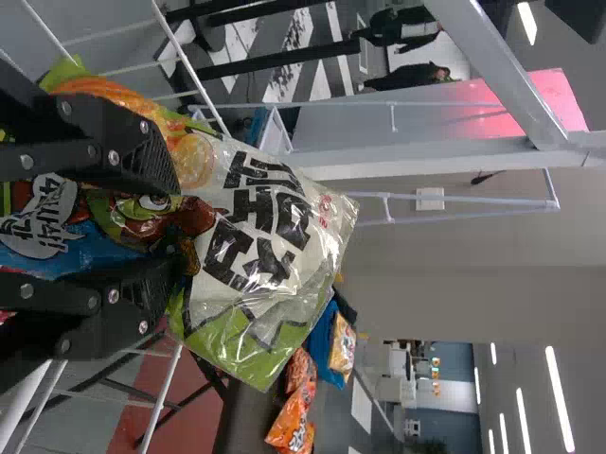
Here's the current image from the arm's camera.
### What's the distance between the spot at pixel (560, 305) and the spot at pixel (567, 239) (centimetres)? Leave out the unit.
31.7

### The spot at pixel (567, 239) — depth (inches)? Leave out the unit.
53.5

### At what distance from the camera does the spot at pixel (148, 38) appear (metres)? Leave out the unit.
1.691

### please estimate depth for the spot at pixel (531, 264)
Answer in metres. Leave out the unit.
1.354

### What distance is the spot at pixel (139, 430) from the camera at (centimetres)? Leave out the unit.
160.1

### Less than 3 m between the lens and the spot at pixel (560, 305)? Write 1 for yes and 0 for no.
1

